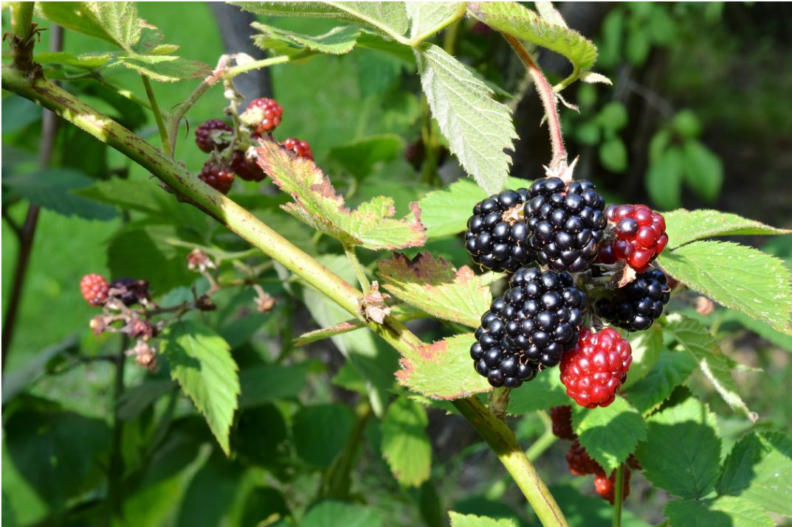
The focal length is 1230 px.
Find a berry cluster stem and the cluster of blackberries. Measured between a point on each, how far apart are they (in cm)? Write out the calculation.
Berry cluster stem: pixel (545, 102), depth ≈ 26.4 cm
Cluster of blackberries: pixel (553, 292), depth ≈ 25.8 cm
Difference across the image ≈ 4.1 cm
Depth difference = 26.4 − 25.8 = 0.6 cm
Total distance = √(difference across the image² + depth difference²) = √(4.1² + 0.6²) = 4.1 cm
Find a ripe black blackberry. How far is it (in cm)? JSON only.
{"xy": [543, 314], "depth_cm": 25.5}
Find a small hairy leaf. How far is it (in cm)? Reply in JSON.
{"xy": [332, 204], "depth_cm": 27.2}
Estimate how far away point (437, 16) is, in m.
0.29
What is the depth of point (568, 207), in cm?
25.4
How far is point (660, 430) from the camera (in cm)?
34.4
